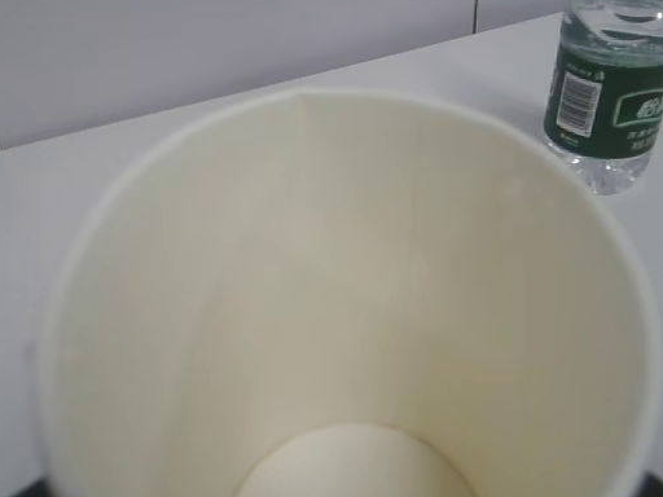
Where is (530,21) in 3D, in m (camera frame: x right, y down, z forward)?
(0.173, -0.198, 0.549)

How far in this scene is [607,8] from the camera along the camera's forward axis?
295 mm

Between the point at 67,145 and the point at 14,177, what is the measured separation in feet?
0.136

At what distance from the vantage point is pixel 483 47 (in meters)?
0.510

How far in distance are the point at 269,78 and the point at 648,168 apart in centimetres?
27.0

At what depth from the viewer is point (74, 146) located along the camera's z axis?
411 millimetres

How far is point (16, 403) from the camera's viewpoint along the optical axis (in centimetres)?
25.5

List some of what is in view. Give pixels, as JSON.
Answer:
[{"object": "empty cup", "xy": [348, 329]}]

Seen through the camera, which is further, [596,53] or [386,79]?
[386,79]

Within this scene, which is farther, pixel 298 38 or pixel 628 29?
pixel 298 38

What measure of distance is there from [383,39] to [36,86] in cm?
25.8

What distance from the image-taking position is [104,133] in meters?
0.423

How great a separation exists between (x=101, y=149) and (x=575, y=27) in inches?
11.26

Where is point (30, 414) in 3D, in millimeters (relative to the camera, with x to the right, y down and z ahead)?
(-115, 63, 250)

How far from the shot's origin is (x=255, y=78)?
18.70 inches

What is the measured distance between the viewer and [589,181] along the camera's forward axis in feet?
1.121

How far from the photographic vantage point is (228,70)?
18.19 inches

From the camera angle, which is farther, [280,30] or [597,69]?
[280,30]
